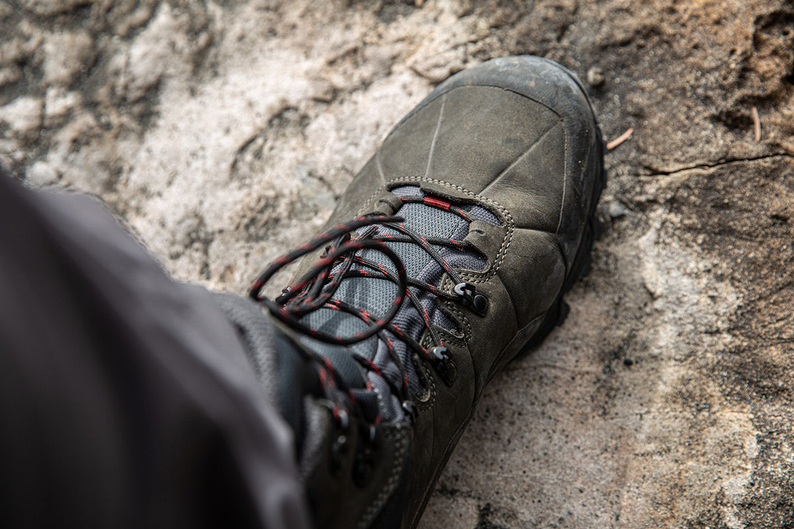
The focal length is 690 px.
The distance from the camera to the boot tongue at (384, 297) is 13 inches.
